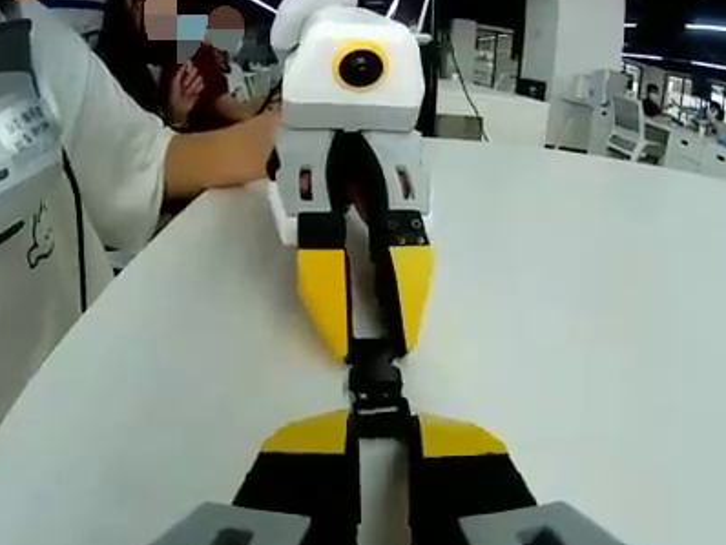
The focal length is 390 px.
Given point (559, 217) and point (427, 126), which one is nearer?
point (559, 217)

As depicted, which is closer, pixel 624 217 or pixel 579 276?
pixel 579 276

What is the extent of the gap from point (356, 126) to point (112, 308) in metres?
0.180

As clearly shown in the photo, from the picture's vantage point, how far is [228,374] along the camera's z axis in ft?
0.520

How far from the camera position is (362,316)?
0.198 meters

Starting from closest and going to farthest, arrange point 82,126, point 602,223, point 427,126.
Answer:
point 82,126 → point 602,223 → point 427,126

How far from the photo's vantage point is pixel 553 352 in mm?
171

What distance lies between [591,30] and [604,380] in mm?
5347

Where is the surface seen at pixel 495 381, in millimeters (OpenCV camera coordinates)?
(57, 48, 156)

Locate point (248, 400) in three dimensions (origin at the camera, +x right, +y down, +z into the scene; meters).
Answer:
(-0.047, 0.052, 0.147)

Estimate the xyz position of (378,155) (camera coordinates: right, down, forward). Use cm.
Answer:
(0.8, -6.5, 20.9)

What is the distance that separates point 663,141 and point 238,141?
3390 mm

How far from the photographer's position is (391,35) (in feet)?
0.553

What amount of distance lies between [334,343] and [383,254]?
5.0 cm

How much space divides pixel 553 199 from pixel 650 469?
328 mm

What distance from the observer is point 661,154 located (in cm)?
238.2

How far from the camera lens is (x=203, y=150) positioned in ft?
1.192

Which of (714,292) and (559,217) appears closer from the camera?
(714,292)

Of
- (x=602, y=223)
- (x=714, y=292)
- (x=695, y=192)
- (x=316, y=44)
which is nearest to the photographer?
(x=316, y=44)

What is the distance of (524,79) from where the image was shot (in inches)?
174.87

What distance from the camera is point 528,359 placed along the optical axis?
16.8 centimetres

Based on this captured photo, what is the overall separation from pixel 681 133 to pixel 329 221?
125.66 inches

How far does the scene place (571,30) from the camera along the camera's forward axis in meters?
3.603
